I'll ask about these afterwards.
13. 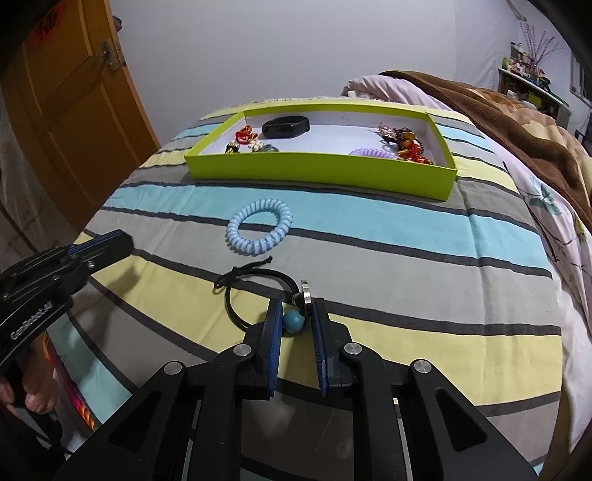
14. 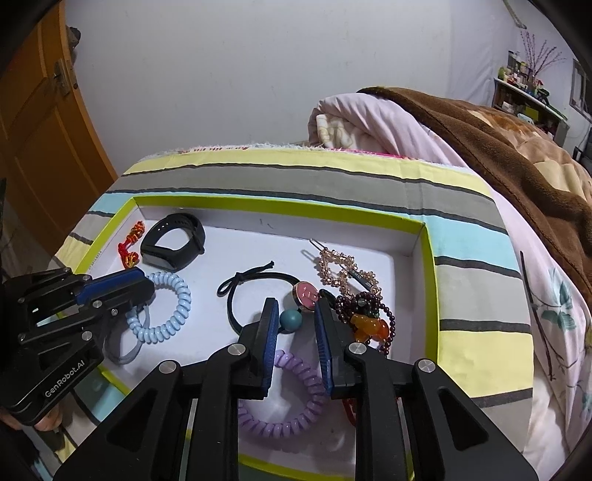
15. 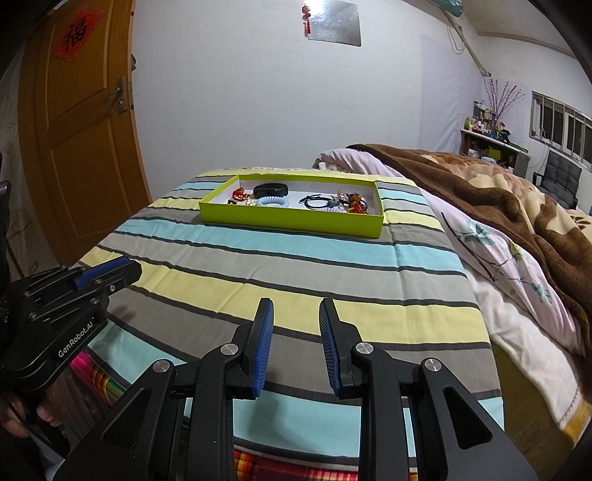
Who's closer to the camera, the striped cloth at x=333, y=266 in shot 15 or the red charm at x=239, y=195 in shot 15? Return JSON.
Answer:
{"estimate": "striped cloth"}
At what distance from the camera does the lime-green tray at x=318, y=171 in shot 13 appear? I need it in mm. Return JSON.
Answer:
{"estimate_mm": 192}
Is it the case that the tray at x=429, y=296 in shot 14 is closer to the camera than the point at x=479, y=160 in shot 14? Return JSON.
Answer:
{"estimate": true}
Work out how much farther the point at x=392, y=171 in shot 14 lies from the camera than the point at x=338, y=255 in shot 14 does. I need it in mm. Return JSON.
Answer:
{"estimate_mm": 69}
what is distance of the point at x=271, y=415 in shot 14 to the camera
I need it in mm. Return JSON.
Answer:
{"estimate_mm": 99}
